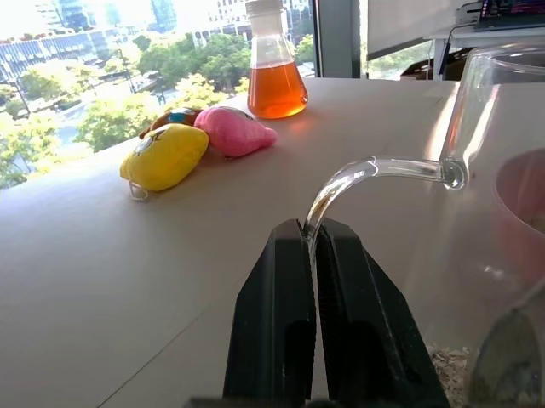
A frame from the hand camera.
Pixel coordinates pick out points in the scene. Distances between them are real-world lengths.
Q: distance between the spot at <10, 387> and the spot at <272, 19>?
Approx. 50.2 centimeters.
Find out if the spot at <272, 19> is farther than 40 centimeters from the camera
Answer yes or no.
Yes.
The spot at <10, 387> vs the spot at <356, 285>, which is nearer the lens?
The spot at <356, 285>.
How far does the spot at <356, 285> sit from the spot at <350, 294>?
Approx. 0.3 centimeters.
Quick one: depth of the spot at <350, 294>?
Approx. 6.5 centimeters.
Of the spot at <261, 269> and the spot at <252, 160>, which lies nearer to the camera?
The spot at <261, 269>.
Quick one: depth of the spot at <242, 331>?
Approx. 6.2 centimeters.
